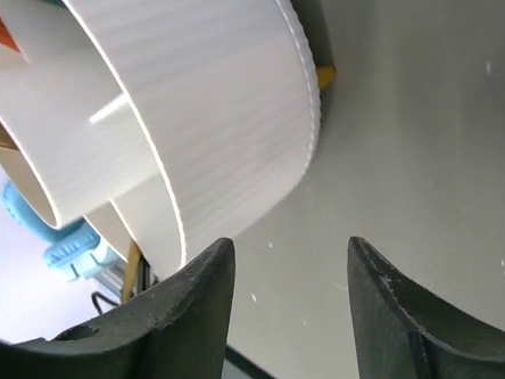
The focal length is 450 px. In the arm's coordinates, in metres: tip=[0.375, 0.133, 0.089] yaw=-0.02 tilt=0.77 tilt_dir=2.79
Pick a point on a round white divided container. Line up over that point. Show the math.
Round white divided container: pixel (191, 25)
Going straight down, the gripper lands at: (407, 157)
Error right in the image ≈ -0.046 m
Error up in the image ≈ 0.062 m
Image right, in the arm's axes = (cos(yaw), sin(yaw)) = (cos(-0.02), sin(-0.02)) = (1.000, -0.020)
Image up, in the arm's axes = (-sin(yaw), cos(yaw)) = (0.020, 1.000)
Move = error right × image right + error up × image up = -0.046 × (1.000, -0.020) + 0.062 × (0.020, 1.000) = (-0.045, 0.063) m
Target = tip + move = (0.375, 0.133) + (-0.045, 0.063) = (0.330, 0.196) m
Length of the move = √((-0.045)² + 0.063²) = 0.077 m
Lined up already (within 0.02 m)? 0.077 ≥ 0.02, so no
